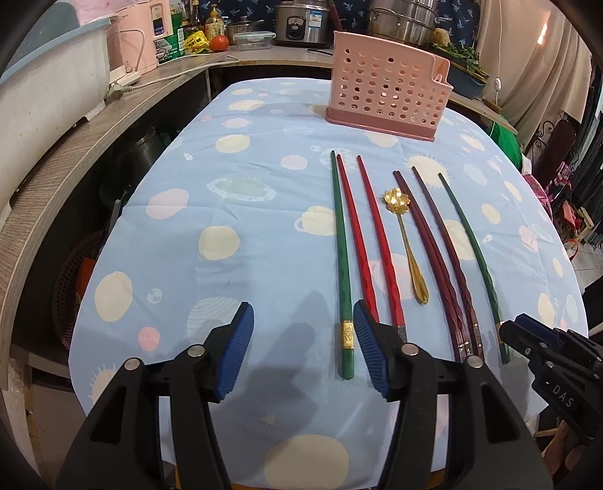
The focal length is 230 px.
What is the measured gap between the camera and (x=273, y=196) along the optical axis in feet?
0.710

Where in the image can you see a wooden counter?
[75,150]

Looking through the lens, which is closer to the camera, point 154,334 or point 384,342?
point 384,342

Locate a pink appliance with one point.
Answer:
(139, 34)

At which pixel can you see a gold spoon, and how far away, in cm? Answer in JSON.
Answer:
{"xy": [405, 234], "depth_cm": 20.0}

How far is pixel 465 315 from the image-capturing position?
6.05 inches

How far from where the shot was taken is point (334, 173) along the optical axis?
240mm

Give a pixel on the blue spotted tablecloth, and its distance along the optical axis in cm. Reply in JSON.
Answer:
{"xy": [211, 196], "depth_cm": 21.4}

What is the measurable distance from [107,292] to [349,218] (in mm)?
231

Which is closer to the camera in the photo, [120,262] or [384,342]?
[384,342]

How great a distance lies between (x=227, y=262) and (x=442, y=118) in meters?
0.538

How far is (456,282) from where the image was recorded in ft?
0.565

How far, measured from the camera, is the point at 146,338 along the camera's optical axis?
0.434 feet

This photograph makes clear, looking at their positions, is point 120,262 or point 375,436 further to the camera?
point 120,262

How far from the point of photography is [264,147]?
265mm

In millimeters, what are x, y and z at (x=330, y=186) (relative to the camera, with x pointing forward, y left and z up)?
(229, -29, 59)

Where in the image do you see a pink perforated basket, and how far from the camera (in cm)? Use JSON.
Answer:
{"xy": [388, 98], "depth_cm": 26.9}

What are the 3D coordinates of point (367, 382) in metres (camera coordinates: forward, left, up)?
(0.128, -0.043, -0.090)

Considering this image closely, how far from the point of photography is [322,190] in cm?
22.5

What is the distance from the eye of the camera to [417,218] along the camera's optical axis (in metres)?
0.209

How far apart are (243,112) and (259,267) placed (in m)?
0.292

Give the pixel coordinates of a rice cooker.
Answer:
(297,22)

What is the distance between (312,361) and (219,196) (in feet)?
0.554
